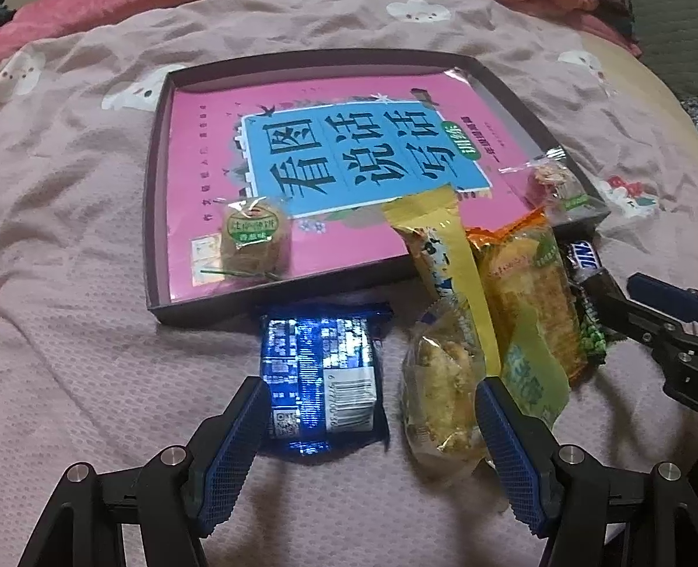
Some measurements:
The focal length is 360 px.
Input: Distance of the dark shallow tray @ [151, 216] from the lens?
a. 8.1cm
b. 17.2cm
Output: b.
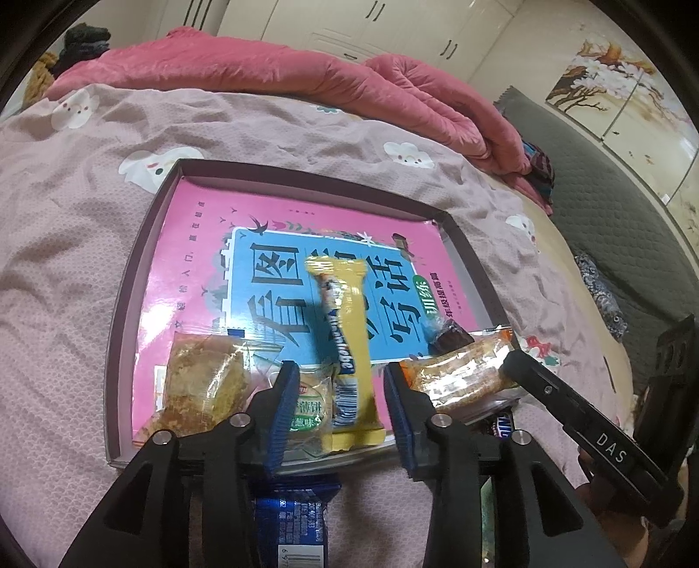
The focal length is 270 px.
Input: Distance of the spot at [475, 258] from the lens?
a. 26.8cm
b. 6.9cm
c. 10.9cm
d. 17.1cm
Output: a.
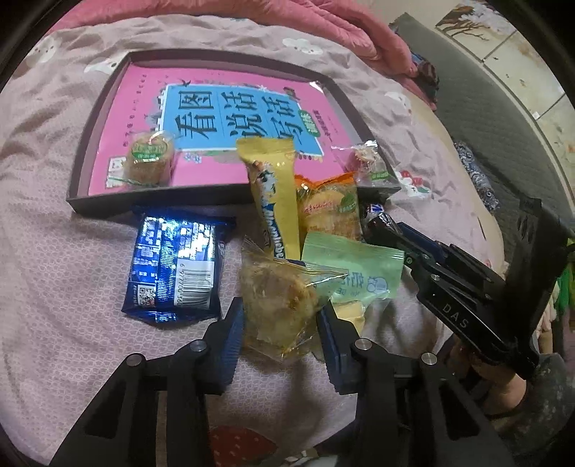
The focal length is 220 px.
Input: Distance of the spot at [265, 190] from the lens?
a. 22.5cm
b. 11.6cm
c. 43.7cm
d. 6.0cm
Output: b.
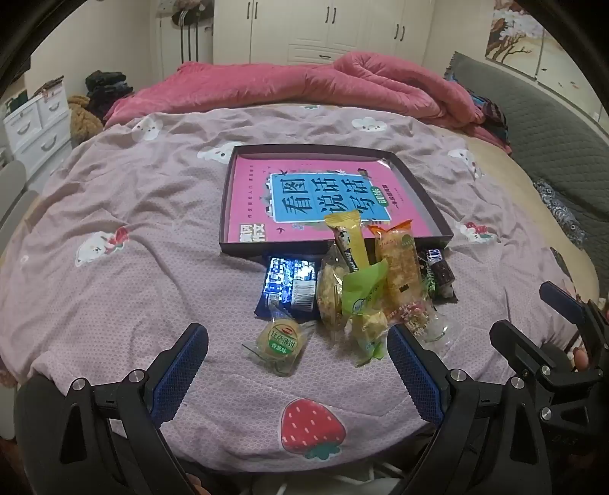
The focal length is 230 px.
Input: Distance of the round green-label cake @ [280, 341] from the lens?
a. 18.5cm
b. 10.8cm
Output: a.
